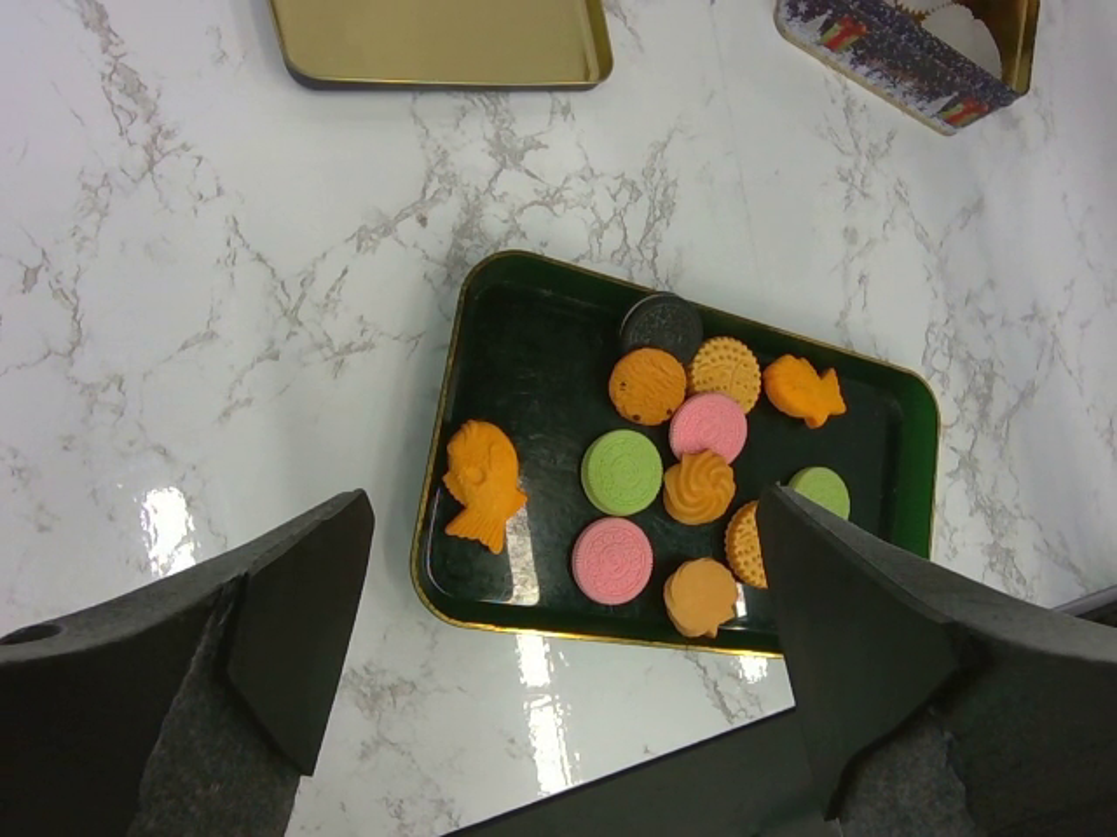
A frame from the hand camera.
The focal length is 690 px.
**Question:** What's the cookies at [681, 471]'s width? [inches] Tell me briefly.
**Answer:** Just about 1.5 inches.

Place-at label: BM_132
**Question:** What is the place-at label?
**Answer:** BM_132

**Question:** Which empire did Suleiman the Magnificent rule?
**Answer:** The Ottoman Empire

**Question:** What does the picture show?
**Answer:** A top-down view of a tray of assorted cookie-like items on a marbled white surface, with dark gripper fingers at the bottom and other tins at the top.

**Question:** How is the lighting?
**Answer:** Bright, with some glare spots

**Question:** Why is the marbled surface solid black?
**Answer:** It isn't black; it's white with grayish-brown veins.

